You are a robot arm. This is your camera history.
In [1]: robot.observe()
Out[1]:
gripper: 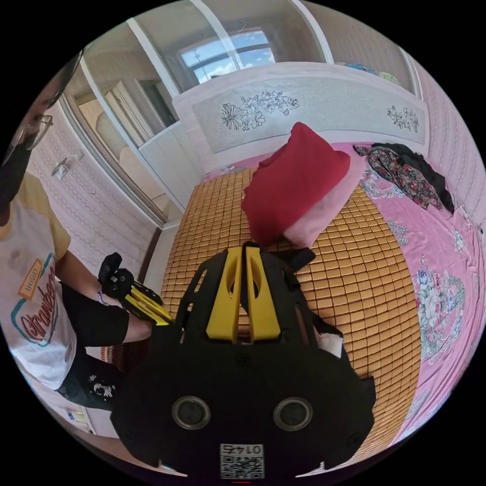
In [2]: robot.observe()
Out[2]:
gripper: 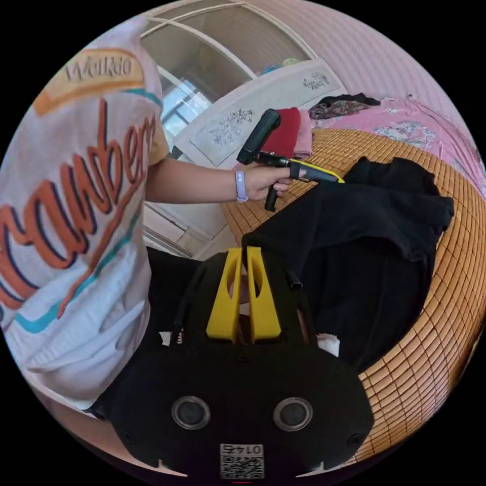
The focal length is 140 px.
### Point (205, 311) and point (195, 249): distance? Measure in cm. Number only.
185.7

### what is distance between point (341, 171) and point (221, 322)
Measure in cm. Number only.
52.7

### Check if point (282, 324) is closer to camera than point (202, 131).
Yes.

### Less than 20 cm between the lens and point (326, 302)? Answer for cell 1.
No.

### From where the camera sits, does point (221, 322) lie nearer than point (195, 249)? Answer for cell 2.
Yes.

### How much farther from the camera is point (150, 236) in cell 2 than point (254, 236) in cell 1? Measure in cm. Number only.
101.5

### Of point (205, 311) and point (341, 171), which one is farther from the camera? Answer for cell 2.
point (341, 171)

